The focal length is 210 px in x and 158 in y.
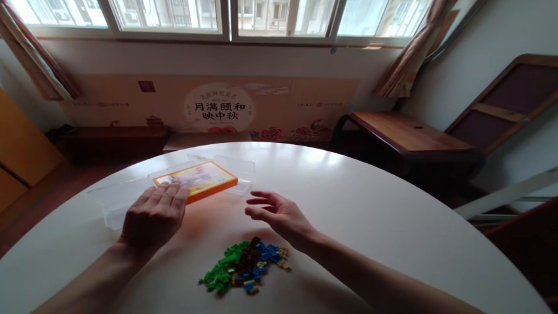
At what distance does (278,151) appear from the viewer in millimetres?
2466

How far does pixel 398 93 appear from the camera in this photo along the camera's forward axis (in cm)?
196.9

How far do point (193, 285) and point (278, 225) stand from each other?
0.524ft

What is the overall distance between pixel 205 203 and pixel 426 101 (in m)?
2.01

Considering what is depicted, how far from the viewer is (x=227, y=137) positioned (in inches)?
76.84

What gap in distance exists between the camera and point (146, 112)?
169.3 centimetres

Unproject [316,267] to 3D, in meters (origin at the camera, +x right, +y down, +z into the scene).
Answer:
(0.056, 0.222, 0.309)

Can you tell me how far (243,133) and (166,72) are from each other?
863 mm

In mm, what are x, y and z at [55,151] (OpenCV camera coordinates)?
(-1563, -61, 1290)

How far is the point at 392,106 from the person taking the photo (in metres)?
2.09

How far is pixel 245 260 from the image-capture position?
0.970 feet

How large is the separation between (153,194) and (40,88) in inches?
69.94

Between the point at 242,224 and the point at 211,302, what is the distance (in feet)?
0.51

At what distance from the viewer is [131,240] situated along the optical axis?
9.77 inches

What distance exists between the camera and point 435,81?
1760 mm

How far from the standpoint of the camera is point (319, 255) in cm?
27.4

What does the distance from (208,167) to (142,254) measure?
221 mm

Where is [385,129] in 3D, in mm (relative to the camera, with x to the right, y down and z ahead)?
(720, -243, 1561)
